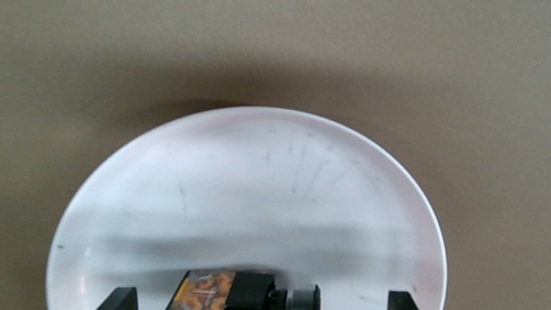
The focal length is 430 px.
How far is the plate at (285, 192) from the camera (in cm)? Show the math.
Physical span ≈ 18.0 cm
Opposite edges: (49, 257), (445, 257)
Apparent span = 445 − 49 = 396 px
Depth = focal length × physical span / apparent span = 430 × 18.0 / 396 = 19.5 cm
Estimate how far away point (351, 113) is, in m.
0.199
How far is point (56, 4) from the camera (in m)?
0.175
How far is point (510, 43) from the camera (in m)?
0.197
